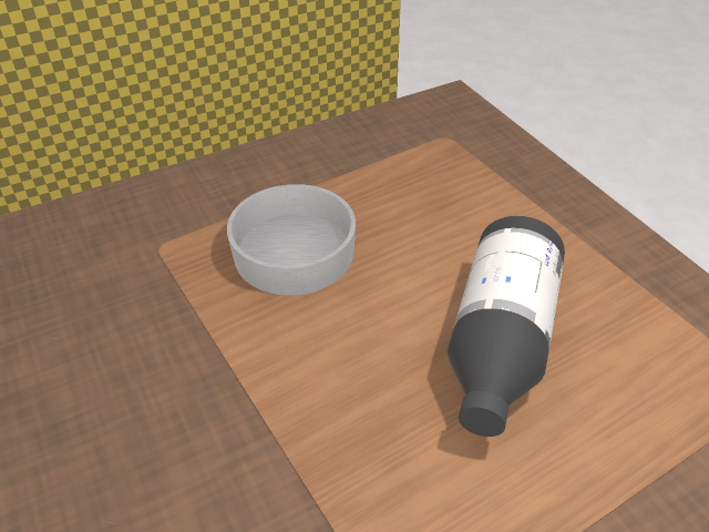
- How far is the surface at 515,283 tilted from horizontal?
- 3°
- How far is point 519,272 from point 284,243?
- 0.214 meters
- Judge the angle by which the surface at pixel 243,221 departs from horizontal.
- 86°
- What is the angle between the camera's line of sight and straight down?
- 46°
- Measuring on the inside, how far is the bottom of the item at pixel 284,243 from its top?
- 0.029 meters
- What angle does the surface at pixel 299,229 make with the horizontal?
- 0°
